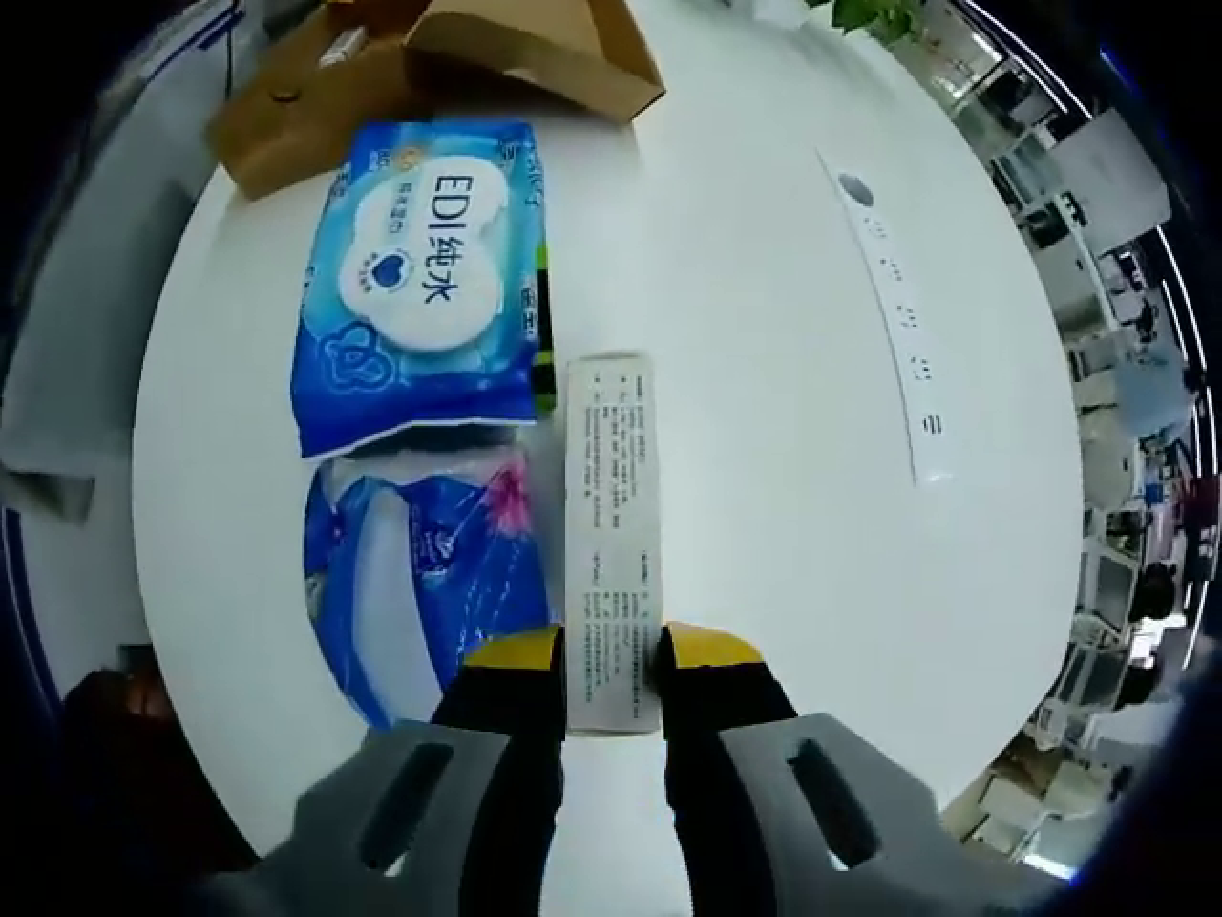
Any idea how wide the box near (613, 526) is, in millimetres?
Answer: about 27 millimetres
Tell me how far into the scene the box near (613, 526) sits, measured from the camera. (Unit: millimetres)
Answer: about 114 millimetres
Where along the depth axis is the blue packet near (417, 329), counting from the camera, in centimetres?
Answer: about 13.8 centimetres
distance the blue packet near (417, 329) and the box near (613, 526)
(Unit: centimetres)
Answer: about 10.5 centimetres
